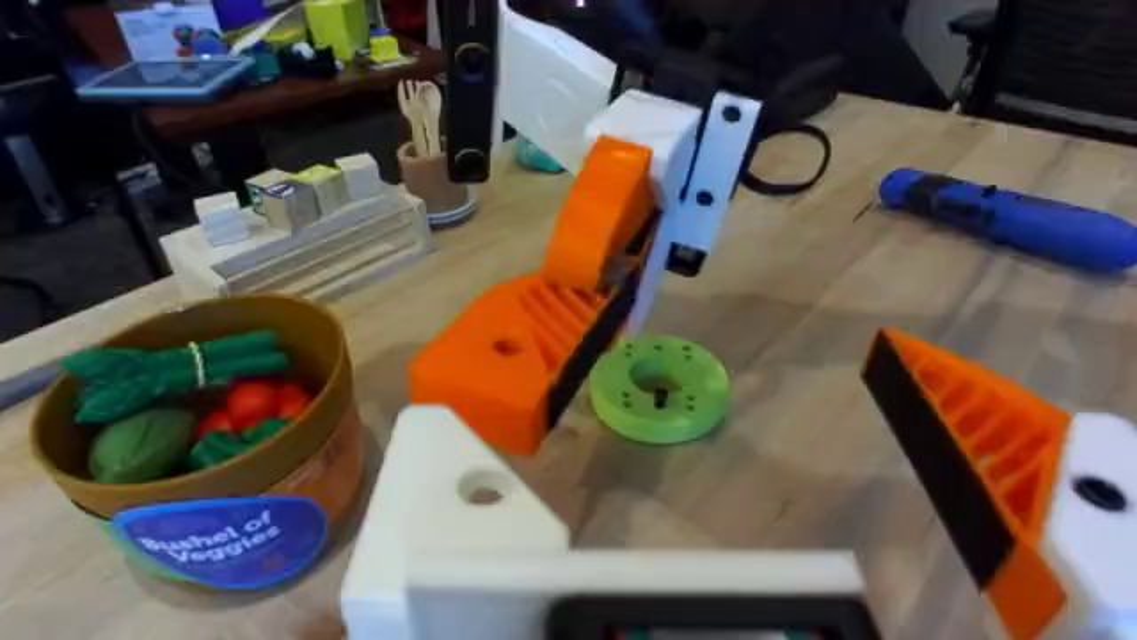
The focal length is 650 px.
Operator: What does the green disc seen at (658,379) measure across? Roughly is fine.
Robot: 3 inches
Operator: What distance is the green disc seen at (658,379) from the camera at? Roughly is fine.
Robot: 17 inches
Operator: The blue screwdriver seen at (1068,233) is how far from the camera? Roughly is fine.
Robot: 20 inches
